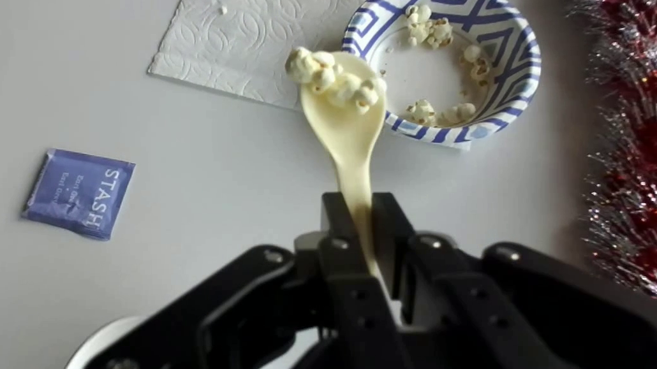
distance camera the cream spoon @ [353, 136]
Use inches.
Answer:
6.9in.
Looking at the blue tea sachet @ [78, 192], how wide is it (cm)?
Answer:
7.5cm.
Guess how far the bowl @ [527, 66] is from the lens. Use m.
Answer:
0.349m.
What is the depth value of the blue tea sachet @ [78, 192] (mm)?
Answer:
371mm.
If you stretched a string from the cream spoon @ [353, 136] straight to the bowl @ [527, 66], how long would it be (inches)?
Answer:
9.6in.
